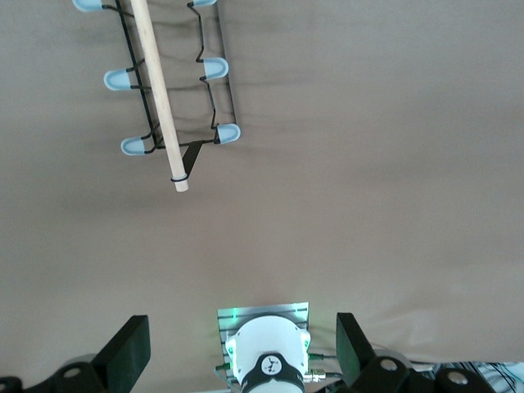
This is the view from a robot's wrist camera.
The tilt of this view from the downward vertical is 25 deg.
